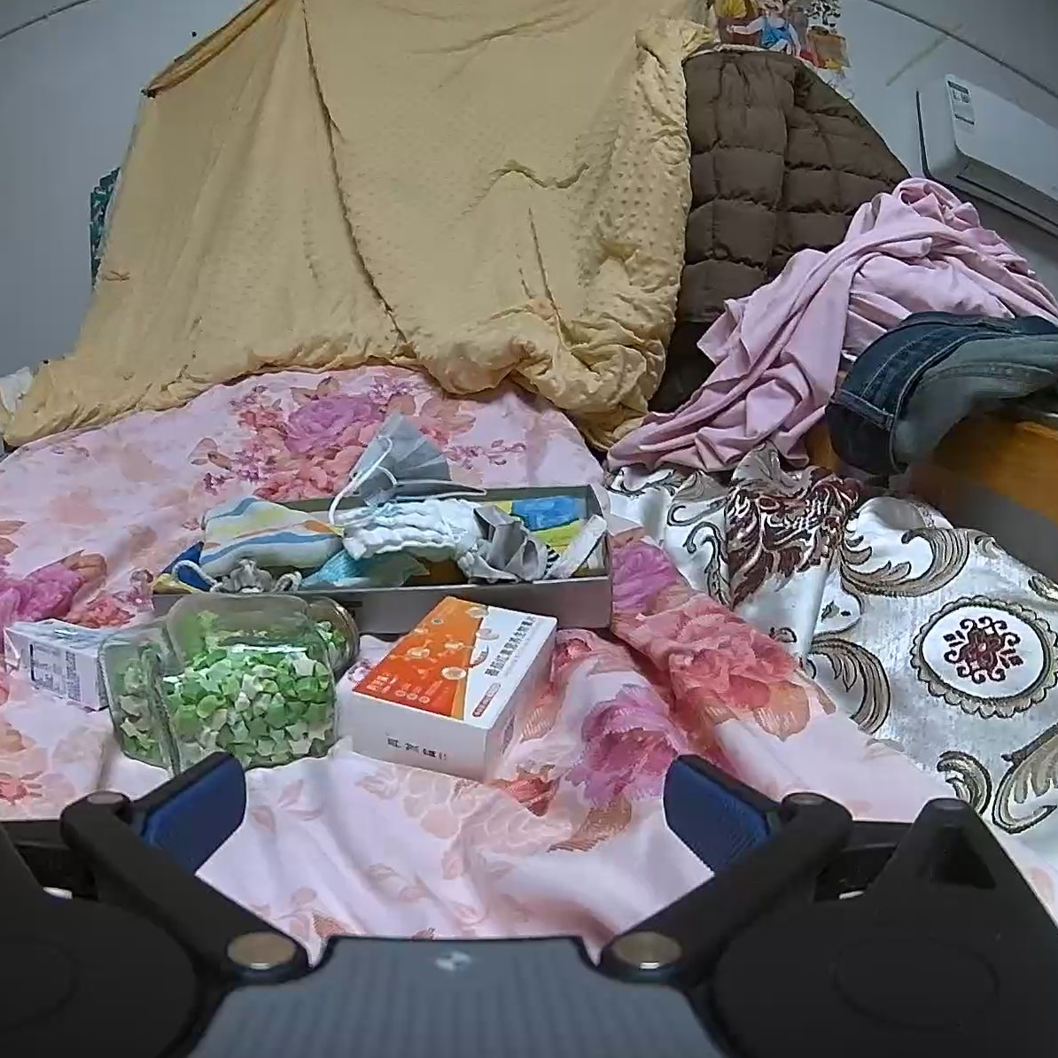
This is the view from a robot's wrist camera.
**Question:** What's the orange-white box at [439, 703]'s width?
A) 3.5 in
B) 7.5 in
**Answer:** A) 3.5 in

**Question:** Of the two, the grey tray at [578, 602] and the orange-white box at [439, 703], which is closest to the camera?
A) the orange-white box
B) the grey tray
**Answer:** A) the orange-white box

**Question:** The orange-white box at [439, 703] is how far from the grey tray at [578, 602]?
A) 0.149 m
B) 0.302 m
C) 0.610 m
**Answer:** A) 0.149 m

